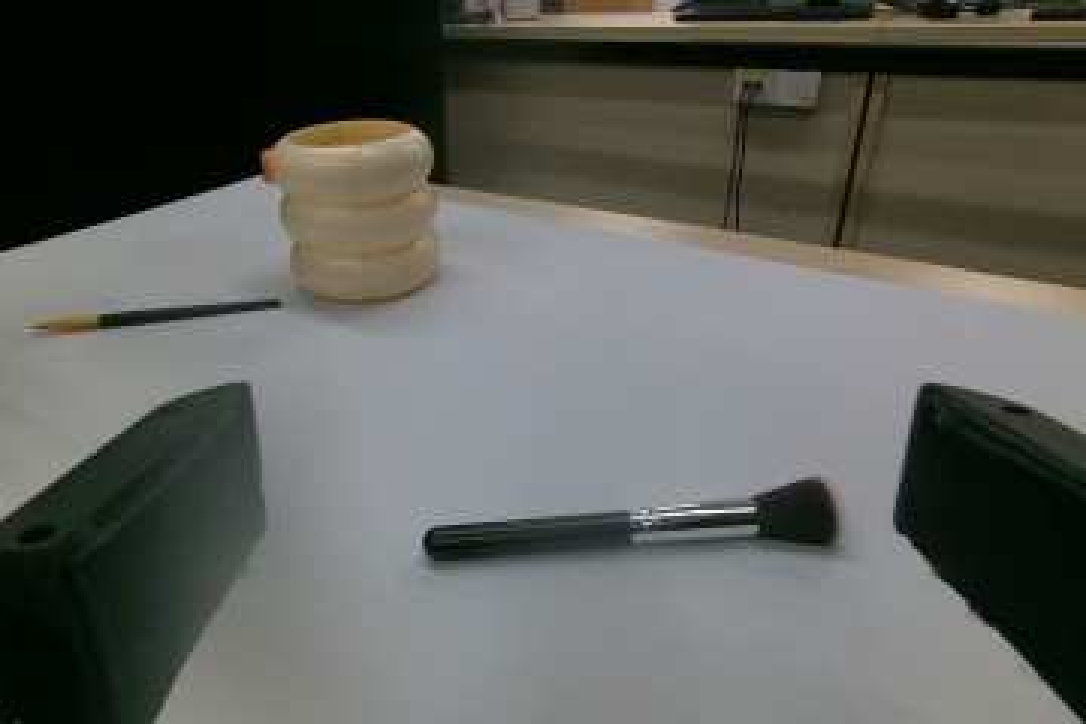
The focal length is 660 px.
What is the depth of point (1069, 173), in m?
1.217
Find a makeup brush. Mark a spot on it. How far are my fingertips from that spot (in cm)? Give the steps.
Where the fingertips would meet: pixel (570, 399), depth ≈ 11.2 cm
Makeup brush: pixel (635, 529), depth ≈ 23.5 cm
Forward = object depth - fingertip depth = 23.5 - 11.2 = 12.3 cm
Right of the fingertips ≈ 3.3 cm
Down from the fingertips ≈ 5.4 cm
Straight-line distance = √(forward² + right² + down²) = √(12.3² + 3.3² + 5.4²) = 13.8 cm
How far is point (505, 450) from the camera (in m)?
0.289
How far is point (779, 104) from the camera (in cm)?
137.4
